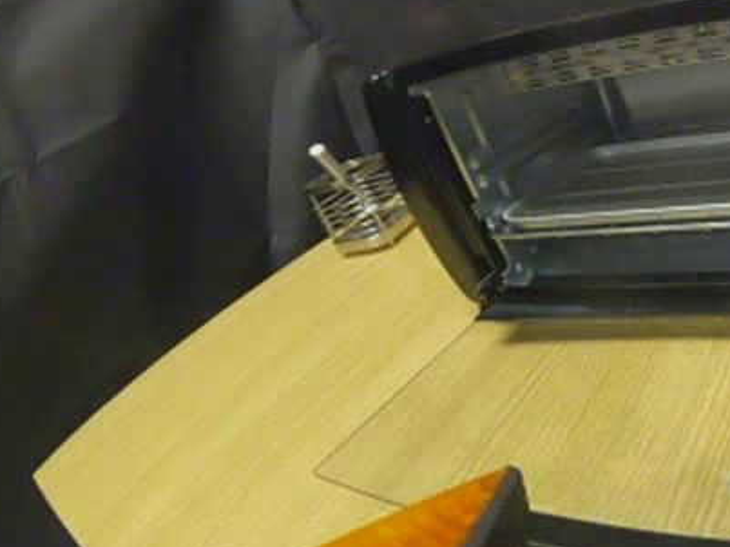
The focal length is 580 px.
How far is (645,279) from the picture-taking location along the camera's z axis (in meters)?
0.301

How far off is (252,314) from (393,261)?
188 millimetres

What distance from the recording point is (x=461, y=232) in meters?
0.370

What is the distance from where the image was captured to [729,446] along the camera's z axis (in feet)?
0.659

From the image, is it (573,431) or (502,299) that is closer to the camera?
(573,431)

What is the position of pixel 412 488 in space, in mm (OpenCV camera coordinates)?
(15, 123, 282)

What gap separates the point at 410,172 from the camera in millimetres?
360

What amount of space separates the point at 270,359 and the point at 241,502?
20.1cm

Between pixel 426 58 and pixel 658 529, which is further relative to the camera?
pixel 426 58

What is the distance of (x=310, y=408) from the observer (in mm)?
409

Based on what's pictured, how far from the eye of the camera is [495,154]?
37.2cm

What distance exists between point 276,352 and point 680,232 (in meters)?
0.380

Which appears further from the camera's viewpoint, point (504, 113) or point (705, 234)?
point (504, 113)

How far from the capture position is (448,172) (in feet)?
1.155

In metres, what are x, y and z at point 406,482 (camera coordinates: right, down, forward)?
(0.013, 0.122, 0.288)

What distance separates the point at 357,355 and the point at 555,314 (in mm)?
173

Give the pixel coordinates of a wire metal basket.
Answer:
(357,203)

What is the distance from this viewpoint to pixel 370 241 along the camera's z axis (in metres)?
0.707
